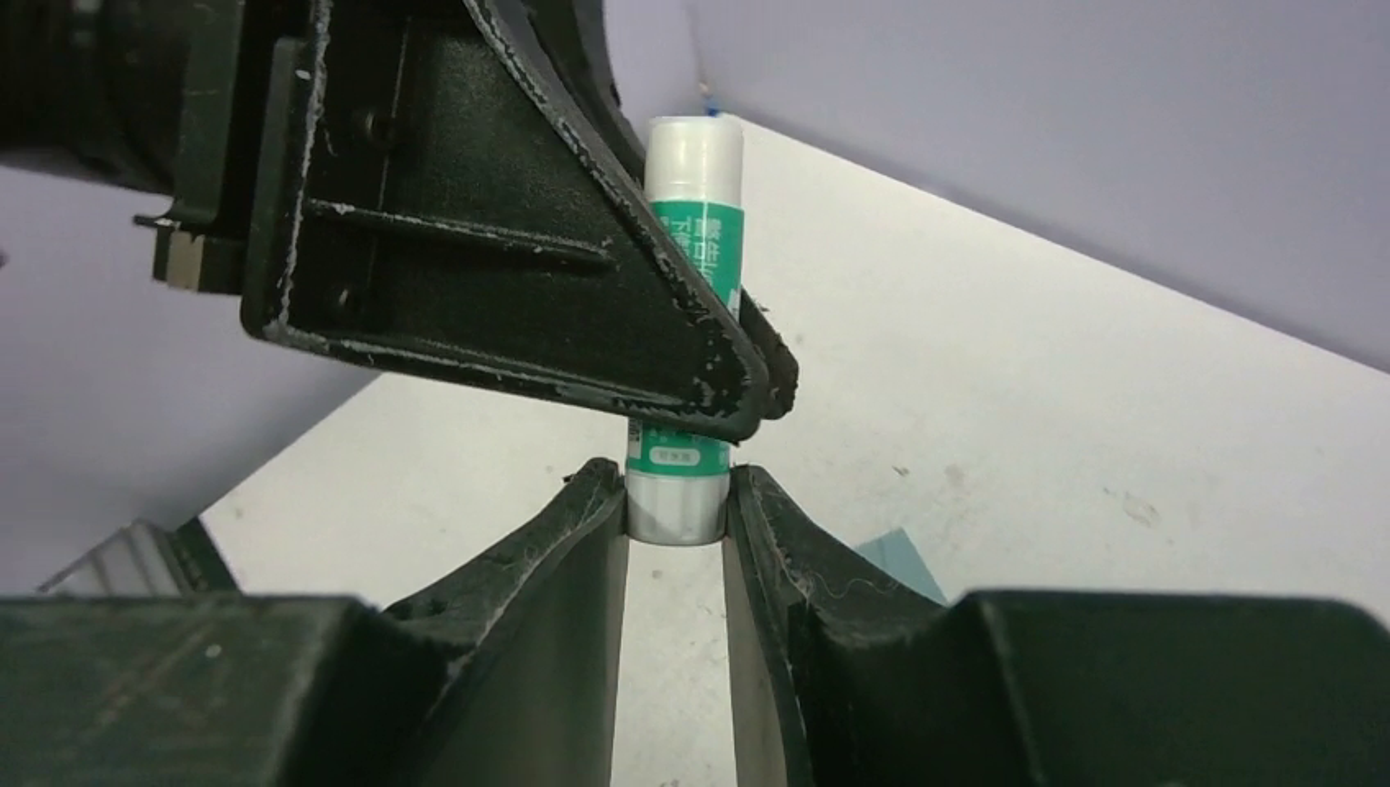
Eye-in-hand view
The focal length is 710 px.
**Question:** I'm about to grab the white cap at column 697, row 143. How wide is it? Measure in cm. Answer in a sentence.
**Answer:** The true width of the white cap at column 697, row 143 is 1.7 centimeters.

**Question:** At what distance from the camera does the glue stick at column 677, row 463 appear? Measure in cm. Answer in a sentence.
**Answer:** Relative to the camera, the glue stick at column 677, row 463 sits at a depth of 12.0 centimeters.

